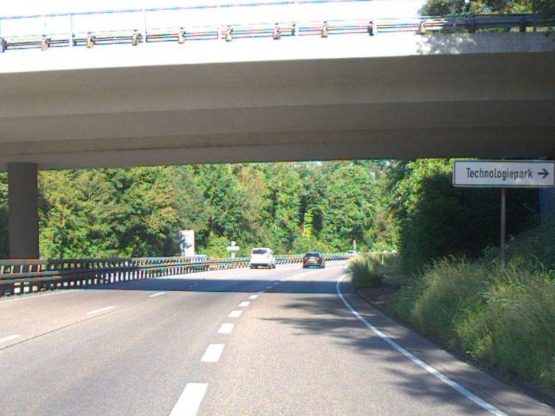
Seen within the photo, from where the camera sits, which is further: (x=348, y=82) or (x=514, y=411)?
(x=348, y=82)

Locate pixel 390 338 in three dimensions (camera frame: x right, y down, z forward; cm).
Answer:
(212, 232, 2161)

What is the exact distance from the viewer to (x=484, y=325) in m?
17.2

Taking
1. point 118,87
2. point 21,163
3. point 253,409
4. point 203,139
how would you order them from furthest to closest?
point 21,163 → point 203,139 → point 118,87 → point 253,409

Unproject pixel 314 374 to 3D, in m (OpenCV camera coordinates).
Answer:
(0.49, 2.06, 14.97)

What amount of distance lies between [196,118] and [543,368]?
23253mm

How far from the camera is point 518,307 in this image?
14328 millimetres

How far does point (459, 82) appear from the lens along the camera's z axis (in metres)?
33.2

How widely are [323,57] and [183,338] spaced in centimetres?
1218

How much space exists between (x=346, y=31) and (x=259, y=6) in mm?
2597

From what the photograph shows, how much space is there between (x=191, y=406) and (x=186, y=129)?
1035 inches

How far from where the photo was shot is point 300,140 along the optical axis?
4317 cm

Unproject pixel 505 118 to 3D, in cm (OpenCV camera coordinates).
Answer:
(713, -267, 3643)

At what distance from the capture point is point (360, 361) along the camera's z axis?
1686cm

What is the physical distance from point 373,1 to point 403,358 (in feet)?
51.1

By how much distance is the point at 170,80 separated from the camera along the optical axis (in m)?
33.3

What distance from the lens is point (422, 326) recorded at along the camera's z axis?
23.4m

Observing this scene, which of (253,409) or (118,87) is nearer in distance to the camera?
(253,409)

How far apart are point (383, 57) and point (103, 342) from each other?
1456 centimetres

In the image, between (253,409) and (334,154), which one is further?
(334,154)

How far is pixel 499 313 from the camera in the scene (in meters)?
16.6

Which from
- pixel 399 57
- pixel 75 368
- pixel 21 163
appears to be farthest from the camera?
pixel 21 163

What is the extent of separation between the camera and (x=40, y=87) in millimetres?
34050
